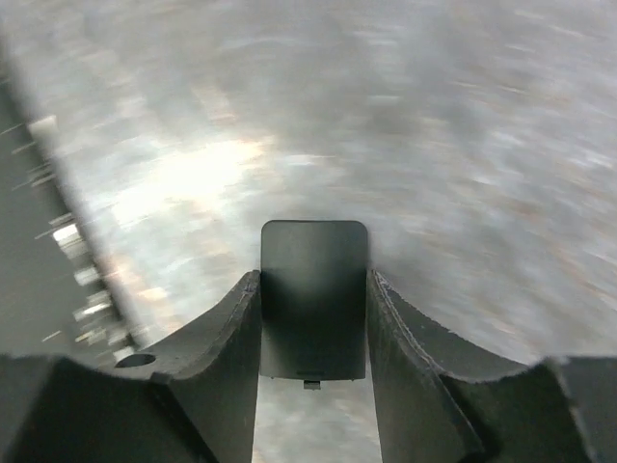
- distance from camera to the point at (415, 43) (mm): 148
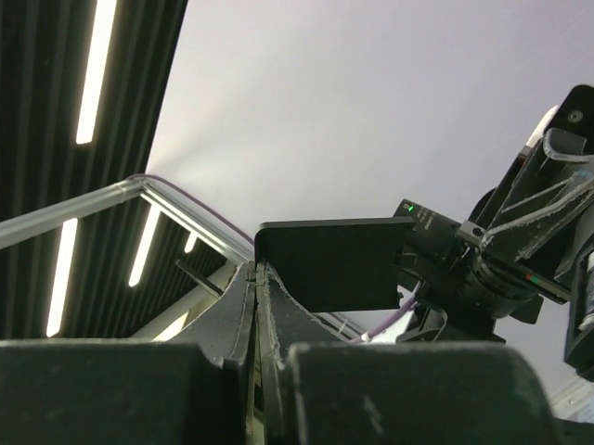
- distance from camera to the point at (236, 420) (mm): 56
